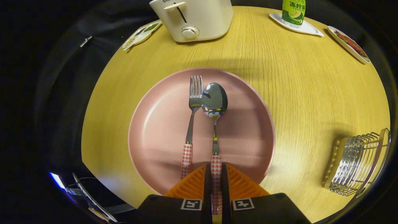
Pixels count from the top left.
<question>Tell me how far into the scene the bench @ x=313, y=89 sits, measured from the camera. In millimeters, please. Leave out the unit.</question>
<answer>129</answer>
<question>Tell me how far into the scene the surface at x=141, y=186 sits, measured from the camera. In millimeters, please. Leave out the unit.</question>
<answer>176</answer>
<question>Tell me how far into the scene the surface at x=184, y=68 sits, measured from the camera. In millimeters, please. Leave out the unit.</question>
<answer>220</answer>
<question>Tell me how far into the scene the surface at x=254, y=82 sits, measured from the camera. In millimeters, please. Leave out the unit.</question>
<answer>167</answer>
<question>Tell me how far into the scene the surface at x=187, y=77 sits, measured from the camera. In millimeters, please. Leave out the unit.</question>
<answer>184</answer>
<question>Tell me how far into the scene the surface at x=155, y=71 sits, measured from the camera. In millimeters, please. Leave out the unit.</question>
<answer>247</answer>
